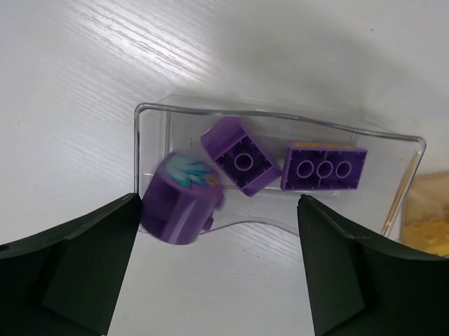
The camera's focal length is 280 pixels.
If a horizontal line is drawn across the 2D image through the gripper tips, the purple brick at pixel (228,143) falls above it.
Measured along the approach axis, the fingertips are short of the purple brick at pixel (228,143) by 5.2 cm.
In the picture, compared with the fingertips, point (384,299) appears lower.
